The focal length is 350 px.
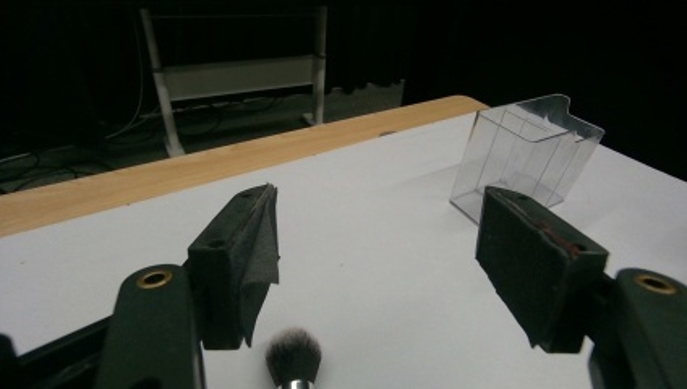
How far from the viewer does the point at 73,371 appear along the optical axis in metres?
0.057

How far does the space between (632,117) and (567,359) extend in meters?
0.579

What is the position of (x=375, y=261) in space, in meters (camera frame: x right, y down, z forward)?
(0.026, 0.056, 0.298)

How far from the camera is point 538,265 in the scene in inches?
2.97

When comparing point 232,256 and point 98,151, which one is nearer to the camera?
point 232,256

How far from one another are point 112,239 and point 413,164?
31.7 cm

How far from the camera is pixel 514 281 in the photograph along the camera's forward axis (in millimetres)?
85

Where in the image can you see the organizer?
[525, 154]

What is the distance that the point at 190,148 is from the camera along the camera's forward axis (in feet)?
5.505

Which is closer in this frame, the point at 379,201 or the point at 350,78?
the point at 379,201

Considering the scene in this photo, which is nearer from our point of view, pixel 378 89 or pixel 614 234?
pixel 614 234

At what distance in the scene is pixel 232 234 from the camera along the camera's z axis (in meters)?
0.075

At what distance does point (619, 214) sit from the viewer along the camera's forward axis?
1.236 ft

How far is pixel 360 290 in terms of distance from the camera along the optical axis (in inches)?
10.74

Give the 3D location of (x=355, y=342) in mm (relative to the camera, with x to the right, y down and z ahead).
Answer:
(8, 100, 238)

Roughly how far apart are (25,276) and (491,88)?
994 mm

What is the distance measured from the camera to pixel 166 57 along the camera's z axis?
1422mm

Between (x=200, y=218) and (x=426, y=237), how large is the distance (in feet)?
0.688
